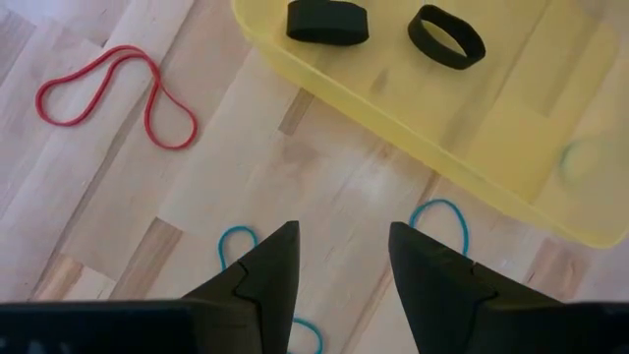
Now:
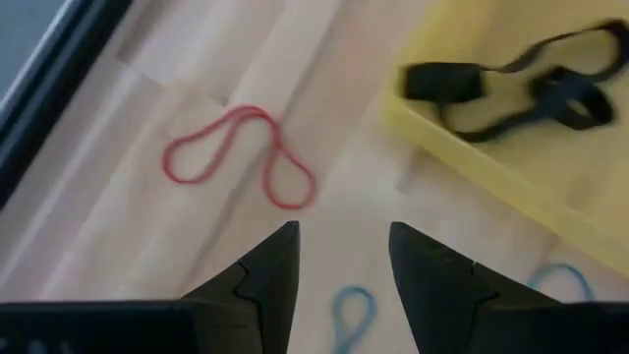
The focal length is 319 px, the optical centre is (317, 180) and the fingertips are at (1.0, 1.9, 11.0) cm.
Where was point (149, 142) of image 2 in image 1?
[21, 83]
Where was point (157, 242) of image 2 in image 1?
[34, 188]
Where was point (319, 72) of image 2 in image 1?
[201, 13]
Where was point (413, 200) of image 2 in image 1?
[295, 139]
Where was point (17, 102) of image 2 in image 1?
out of view
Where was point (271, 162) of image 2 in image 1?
[153, 104]
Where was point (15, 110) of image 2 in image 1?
out of view
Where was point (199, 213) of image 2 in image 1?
[78, 157]
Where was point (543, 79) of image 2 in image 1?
[417, 17]
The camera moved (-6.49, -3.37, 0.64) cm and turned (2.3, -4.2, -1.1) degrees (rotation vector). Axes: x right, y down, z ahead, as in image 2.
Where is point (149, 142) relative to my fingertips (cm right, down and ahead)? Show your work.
In image 1: (21, 83)
Lens distortion: small
Corrected for the turn = (21, 83) rotated by (-2.3, 4.2, 1.1) degrees = (66, 97)
Shift in x = 66 − 149 = -83 px
Pixels from centre = 66 − 317 = -251 px
Depth = (focal length × move right − pixels from centre × move ahead) / shift = (319 × (-6.49) − (-251) × 0.64) / (-83) = (-2070.31 − (-160.64)) / (-83) = -1909.67 / (-83) = 23.0 cm
Right of the camera = (x − centre x) × depth / focal length = (149 − 317) × 23.0 / 319 = -12.1 cm
Down from the camera = (y − centre y) × depth / focal length = (142 − 180) × 23.0 / 319 = -2.7 cm
From the fingertips = (right, down, depth) − fingertips = (-12.1, -2.7, 23.0) − (1.0, 1.9, 11.0) = (-13.1, -4.6, 12.0) cm
Would closing now pinch that exact spot? no
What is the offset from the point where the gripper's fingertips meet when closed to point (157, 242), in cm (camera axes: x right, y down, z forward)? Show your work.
In image 1: (34, 188)
Lens distortion: small
Corrected for the turn = (34, 188) rotated by (-2.3, 4.2, 1.1) degrees = (73, 195)
Shift in x = 73 − 157 = -84 px
Pixels from centre = 73 − 317 = -244 px
Depth = (focal length × move right − pixels from centre × move ahead) / shift = (319 × (-6.49) − (-244) × 0.64) / (-84) = (-2070.31 − (-156.16)) / (-84) = -1914.15 / (-84) = 22.8 cm
Right of the camera = (x − centre x) × depth / focal length = (157 − 317) × 22.8 / 319 = -11.4 cm
Down from the camera = (y − centre y) × depth / focal length = (242 − 180) × 22.8 / 319 = 4.4 cm
From the fingertips = (right, down, depth) − fingertips = (-11.4, 4.4, 22.8) − (1.0, 1.9, 11.0) = (-12.4, 2.5, 11.8) cm
Would closing now pinch that exact spot? no
